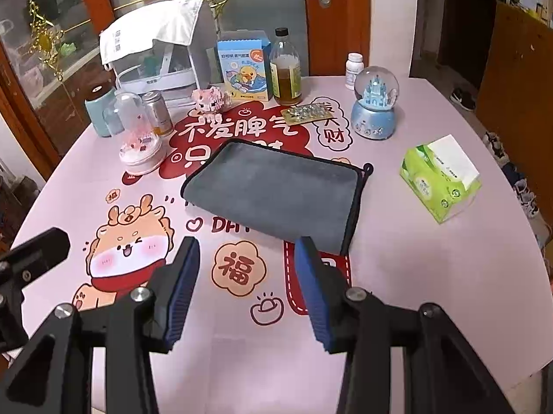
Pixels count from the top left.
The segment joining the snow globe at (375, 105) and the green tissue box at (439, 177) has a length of 212mm.
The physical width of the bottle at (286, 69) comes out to 68mm.
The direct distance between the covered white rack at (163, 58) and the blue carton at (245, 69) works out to 225mm.
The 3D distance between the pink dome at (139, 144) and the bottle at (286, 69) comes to 377mm.
